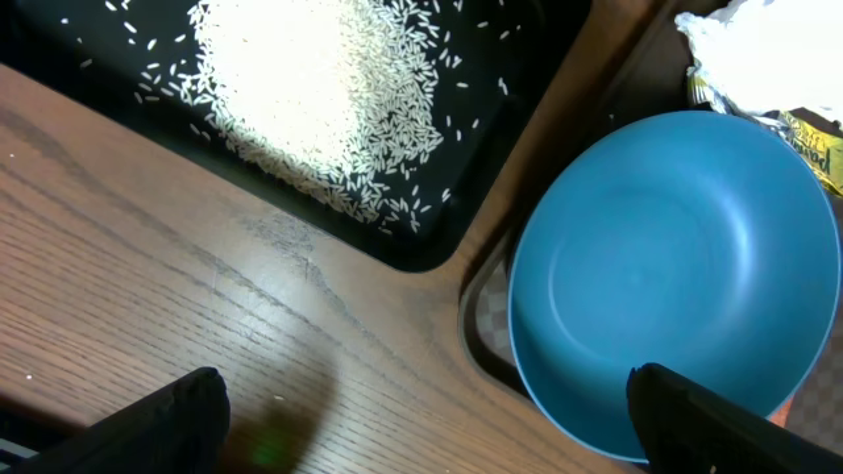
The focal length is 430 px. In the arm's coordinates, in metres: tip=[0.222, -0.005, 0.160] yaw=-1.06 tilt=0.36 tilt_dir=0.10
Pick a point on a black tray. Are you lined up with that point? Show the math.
Black tray: pixel (42, 52)
Where the gripper would land: (385, 269)
Offset right in the image ≈ -0.174 m
Offset up in the image ≈ 0.110 m
Image right, in the arm's axes = (cos(yaw), sin(yaw)) = (cos(-1.06), sin(-1.06)) = (0.489, -0.872)
Image up, in the arm's axes = (-sin(yaw), cos(yaw)) = (0.872, 0.489)
Move = offset right × image right + offset up × image up = -0.174 × (0.489, -0.872) + 0.110 × (0.872, 0.489) = (0.011, 0.206) m
New position = tip + move = (0.222, -0.005) + (0.011, 0.206) = (0.233, 0.201) m
Distance to move = √(0.011² + 0.206²) = 0.206 m
Lined up (within 0.02 m)? 0.206 ≥ 0.02, so no
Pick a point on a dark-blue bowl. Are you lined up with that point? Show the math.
Dark-blue bowl: pixel (677, 265)
Where the gripper would land: (385, 269)
Offset right in the image ≈ 0.196 m
Offset up in the image ≈ -0.007 m
Image right, in the arm's axes = (cos(yaw), sin(yaw)) = (cos(-1.06), sin(-1.06)) = (0.489, -0.872)
Image up, in the arm's axes = (-sin(yaw), cos(yaw)) = (0.872, 0.489)
Move = offset right × image right + offset up × image up = 0.196 × (0.489, -0.872) + (-0.007) × (0.872, 0.489) = (0.090, -0.174) m
New position = tip + move = (0.222, -0.005) + (0.090, -0.174) = (0.312, -0.179) m
Distance to move = √(0.090² + (-0.174)²) = 0.196 m
Lined up (within 0.02 m)? 0.196 ≥ 0.02, so no
